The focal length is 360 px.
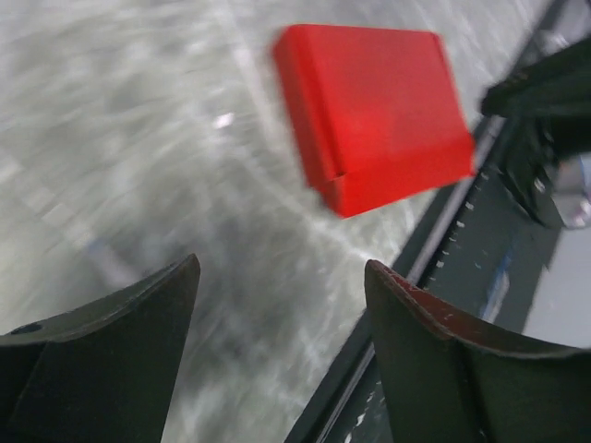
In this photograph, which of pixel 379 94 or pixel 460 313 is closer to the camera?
pixel 460 313

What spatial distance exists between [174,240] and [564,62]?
0.152 m

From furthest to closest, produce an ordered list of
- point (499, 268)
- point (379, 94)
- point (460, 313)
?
point (499, 268)
point (379, 94)
point (460, 313)

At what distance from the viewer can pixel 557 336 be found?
33.2 centimetres

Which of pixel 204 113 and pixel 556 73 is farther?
pixel 204 113

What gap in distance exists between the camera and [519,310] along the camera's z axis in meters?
0.301

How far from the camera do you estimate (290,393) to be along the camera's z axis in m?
0.184

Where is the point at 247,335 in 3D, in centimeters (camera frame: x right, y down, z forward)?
(-2.3, 5.4, 17.5)

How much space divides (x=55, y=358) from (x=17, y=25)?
145 mm

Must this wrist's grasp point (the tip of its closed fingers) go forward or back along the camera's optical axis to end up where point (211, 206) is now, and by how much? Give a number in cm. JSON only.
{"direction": "forward", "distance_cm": 2.4}

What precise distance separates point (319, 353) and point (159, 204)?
0.114 m

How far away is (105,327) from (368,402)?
0.581ft

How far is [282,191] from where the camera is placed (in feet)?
0.641

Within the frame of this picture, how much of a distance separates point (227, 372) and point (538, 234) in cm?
31.3

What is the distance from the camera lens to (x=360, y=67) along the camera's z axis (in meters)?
0.200

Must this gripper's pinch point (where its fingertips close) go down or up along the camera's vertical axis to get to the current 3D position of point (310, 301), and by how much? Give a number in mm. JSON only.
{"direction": "down", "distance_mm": 25}

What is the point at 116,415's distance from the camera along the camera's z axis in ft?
0.266

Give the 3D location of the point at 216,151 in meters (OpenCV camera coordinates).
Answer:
(-0.038, -0.035, 0.178)

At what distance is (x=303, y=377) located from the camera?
0.622 feet

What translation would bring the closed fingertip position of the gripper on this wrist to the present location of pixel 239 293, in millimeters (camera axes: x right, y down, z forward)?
(-21, 16, 27)

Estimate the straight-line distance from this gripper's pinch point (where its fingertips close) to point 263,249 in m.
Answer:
0.038

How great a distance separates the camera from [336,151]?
7.23 inches

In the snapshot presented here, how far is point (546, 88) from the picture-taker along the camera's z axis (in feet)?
0.339

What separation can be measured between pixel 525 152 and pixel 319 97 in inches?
9.76

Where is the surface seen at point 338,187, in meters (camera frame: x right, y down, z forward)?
(0.023, -0.018, 0.185)

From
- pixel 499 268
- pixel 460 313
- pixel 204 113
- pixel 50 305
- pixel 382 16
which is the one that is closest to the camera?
pixel 460 313

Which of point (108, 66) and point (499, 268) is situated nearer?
point (108, 66)
